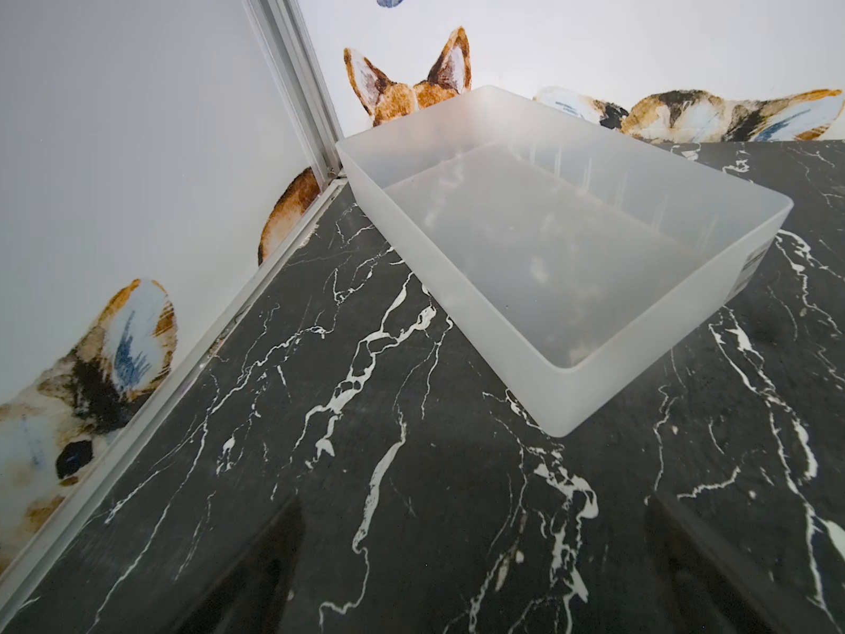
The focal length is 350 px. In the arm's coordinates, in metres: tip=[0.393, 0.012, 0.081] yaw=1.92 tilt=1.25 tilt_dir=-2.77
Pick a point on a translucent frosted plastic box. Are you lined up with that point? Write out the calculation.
Translucent frosted plastic box: at (579, 243)
Spot straight below the gripper: (490, 570)
Error right in the image ≈ 0.076 m
Error up in the image ≈ 0.197 m
Image right, in the arm's axes = (cos(yaw), sin(yaw)) = (cos(1.92), sin(1.92)) = (-0.342, 0.940)
Image up, in the arm's axes = (-sin(yaw), cos(yaw)) = (-0.940, -0.342)
Move = error right × image right + error up × image up = 0.076 × (-0.342, 0.940) + 0.197 × (-0.940, -0.342) = (-0.211, 0.004) m
New position = tip + move = (0.393, 0.012) + (-0.211, 0.004) = (0.182, 0.016) m
Distance to move = √((-0.211)² + 0.004²) = 0.211 m
Lined up (within 0.02 m)? 0.211 ≥ 0.02, so no
